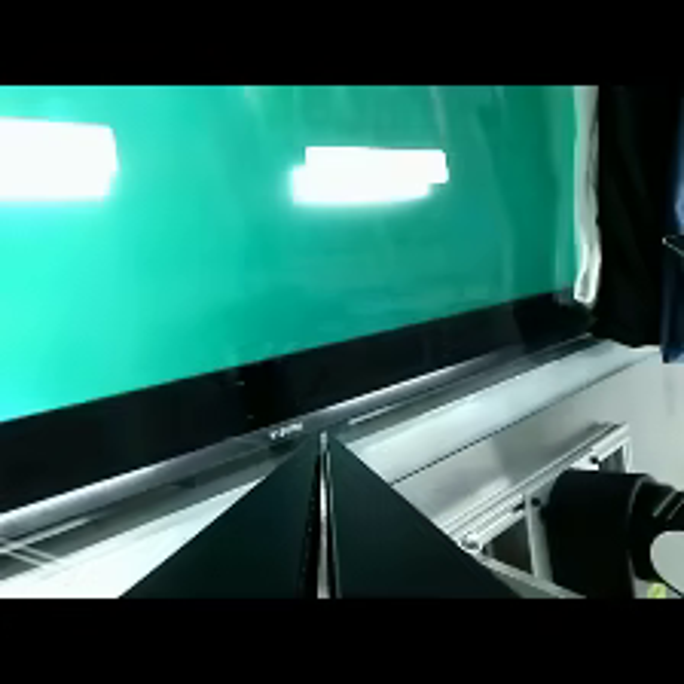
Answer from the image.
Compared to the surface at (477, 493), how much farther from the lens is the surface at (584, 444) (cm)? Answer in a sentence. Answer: Measured from the camera, the surface at (584, 444) sits behind the surface at (477, 493) by 14.0 cm.
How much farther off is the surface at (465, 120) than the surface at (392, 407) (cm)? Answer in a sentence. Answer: Seen from the camera, the surface at (465, 120) lies further off than the surface at (392, 407) by about 10.3 cm.
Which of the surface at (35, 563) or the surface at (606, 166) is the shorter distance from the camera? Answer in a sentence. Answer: Of the surface at (35, 563) and the surface at (606, 166), the lower depth value goes to the surface at (35, 563).
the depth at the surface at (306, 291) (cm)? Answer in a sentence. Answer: The distance between the camera and the surface at (306, 291) comes out to 51.0 cm.
